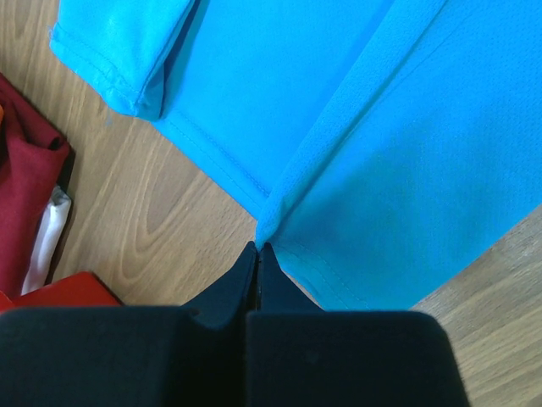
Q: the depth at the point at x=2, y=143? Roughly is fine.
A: Roughly 22 cm from the viewpoint.
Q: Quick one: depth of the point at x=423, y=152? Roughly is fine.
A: I'd estimate 14 cm.
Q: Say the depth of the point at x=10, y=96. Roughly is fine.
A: 25 cm from the camera.
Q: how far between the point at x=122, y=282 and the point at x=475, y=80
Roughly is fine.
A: It's about 27 cm.
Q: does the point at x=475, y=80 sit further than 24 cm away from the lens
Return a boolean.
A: false
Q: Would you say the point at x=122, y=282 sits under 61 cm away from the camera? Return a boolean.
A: true
